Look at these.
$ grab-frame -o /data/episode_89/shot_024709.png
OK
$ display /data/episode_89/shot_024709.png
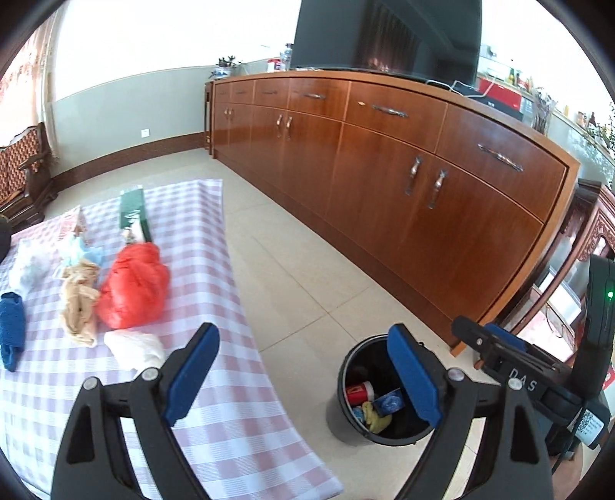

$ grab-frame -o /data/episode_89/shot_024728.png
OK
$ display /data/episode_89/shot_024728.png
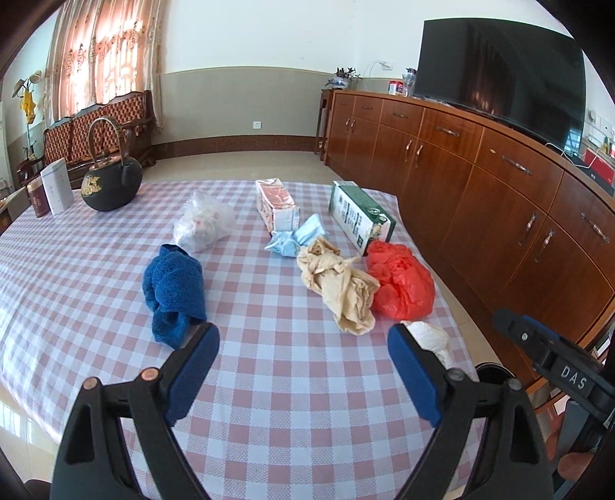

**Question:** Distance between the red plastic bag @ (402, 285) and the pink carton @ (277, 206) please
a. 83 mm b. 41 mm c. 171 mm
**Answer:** c.

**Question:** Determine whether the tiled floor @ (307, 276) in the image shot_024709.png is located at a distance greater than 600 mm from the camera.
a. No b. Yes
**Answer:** b.

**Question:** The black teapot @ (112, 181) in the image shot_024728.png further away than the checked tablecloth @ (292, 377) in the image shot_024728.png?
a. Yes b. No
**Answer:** a.

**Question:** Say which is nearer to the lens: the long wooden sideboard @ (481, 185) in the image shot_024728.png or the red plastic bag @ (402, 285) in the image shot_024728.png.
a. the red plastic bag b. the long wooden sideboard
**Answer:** a.

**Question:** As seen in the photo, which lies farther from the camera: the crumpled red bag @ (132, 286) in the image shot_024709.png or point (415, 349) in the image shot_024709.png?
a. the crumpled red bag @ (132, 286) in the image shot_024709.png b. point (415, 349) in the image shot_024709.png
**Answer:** a.

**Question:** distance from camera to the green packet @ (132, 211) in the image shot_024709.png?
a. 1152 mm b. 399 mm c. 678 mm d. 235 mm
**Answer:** d.

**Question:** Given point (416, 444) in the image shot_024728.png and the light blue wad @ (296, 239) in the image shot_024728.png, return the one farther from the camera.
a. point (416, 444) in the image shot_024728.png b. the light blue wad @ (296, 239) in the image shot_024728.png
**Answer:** b.

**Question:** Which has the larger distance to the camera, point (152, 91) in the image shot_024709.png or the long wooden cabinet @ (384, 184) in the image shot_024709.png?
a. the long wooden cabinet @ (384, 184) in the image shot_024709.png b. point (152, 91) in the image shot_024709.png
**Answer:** b.

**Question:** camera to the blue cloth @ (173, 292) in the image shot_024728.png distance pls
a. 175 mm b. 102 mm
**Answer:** a.

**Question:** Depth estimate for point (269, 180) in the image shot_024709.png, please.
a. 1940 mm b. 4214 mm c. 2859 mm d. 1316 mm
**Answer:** d.

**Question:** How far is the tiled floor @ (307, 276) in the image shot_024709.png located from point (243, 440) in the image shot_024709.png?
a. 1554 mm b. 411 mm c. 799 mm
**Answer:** c.

